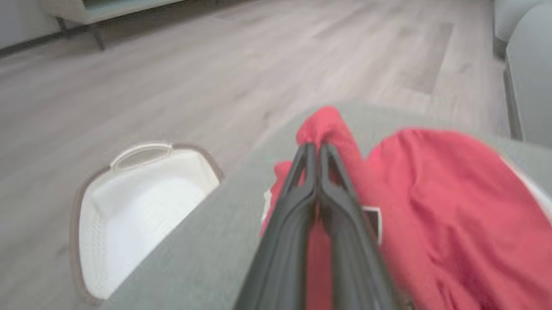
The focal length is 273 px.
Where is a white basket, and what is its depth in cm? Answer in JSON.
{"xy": [138, 205], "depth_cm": 53.9}
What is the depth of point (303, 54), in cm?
139.2
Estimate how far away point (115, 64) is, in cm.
122.5
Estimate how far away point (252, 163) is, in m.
0.277
